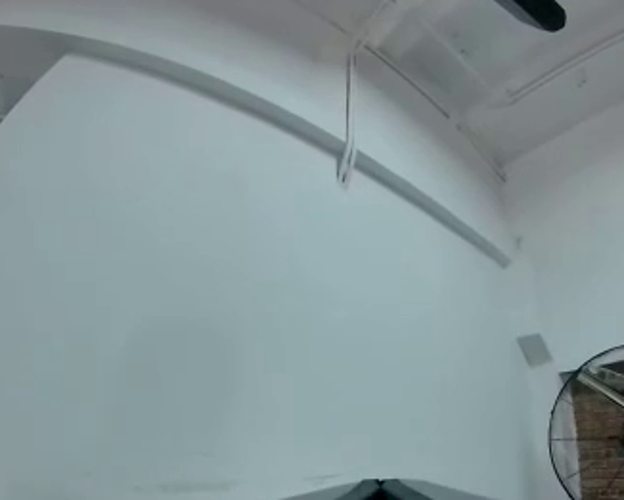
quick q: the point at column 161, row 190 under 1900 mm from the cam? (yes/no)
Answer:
yes
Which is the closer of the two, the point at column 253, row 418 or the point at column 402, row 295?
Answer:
point at column 253, row 418
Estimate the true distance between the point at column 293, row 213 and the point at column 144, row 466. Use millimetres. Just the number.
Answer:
753
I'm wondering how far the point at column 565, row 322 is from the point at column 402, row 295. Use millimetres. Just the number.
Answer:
1122
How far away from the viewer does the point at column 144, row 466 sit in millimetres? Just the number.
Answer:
431
